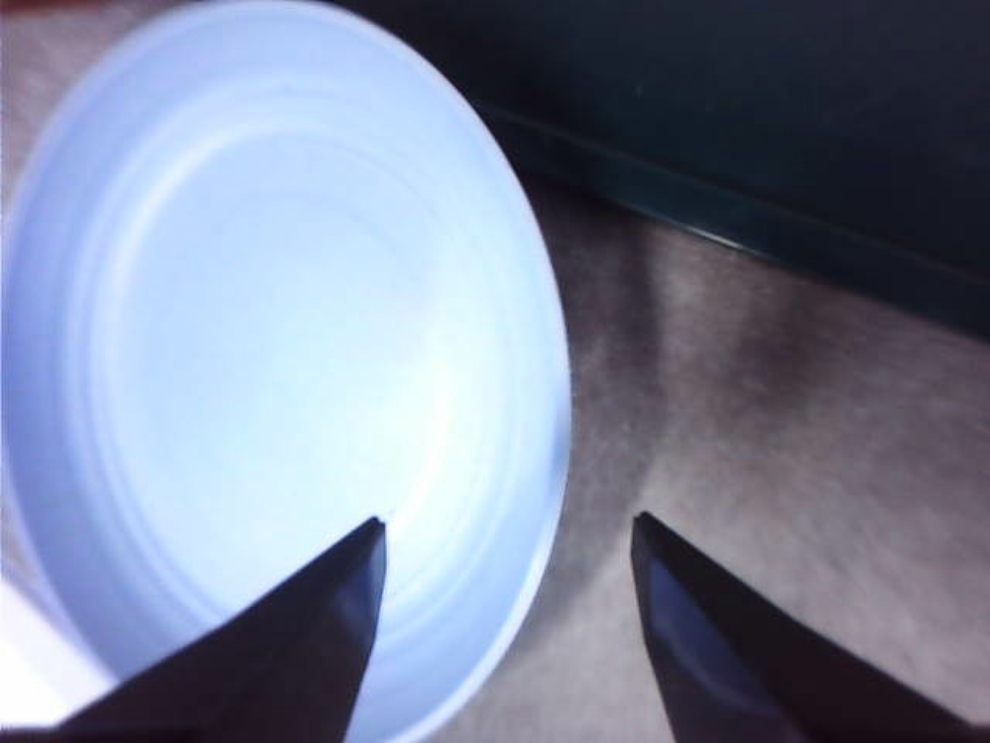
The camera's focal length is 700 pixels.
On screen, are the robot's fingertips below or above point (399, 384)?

below

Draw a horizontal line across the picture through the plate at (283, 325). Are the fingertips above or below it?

below

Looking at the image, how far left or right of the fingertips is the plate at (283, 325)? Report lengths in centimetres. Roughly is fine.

left 7

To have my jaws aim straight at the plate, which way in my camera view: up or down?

up

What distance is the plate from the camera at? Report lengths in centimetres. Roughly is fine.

20

